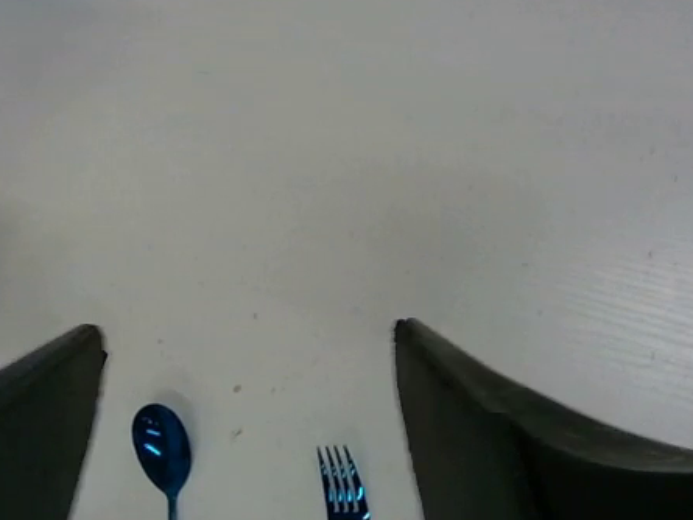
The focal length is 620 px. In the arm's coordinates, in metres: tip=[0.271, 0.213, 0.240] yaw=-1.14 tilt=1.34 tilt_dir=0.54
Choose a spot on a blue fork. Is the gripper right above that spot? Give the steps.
Blue fork: pixel (348, 508)
Spot straight below the gripper: (435, 447)
Gap right in the image ≈ -0.049 m
Gap up in the image ≈ -0.028 m
Image right, in the arm's axes = (cos(yaw), sin(yaw)) = (cos(-1.14), sin(-1.14)) = (0.418, -0.909)
Image up, in the arm's axes = (-sin(yaw), cos(yaw)) = (0.909, 0.418)
Move = gap right × image right + gap up × image up = -0.049 × (0.418, -0.909) + (-0.028) × (0.909, 0.418) = (-0.046, 0.033) m
New position = tip + move = (0.271, 0.213) + (-0.046, 0.033) = (0.225, 0.246) m
Length of the move = √((-0.046)² + 0.033²) = 0.057 m
Lined up (within 0.02 m)? 0.057 ≥ 0.02, so no
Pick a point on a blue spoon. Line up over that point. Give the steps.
Blue spoon: pixel (161, 441)
Spot straight below the gripper: (435, 447)
Gap right in the image ≈ -0.157 m
Gap up in the image ≈ 0.012 m
Image right, in the arm's axes = (cos(yaw), sin(yaw)) = (cos(-1.14), sin(-1.14)) = (0.418, -0.909)
Image up, in the arm's axes = (-sin(yaw), cos(yaw)) = (0.909, 0.418)
Move = gap right × image right + gap up × image up = -0.157 × (0.418, -0.909) + 0.012 × (0.909, 0.418) = (-0.055, 0.148) m
New position = tip + move = (0.271, 0.213) + (-0.055, 0.148) = (0.216, 0.361) m
Length of the move = √((-0.055)² + 0.148²) = 0.158 m
Lined up to begin with (within 0.02 m)? 0.158 ≥ 0.02, so no
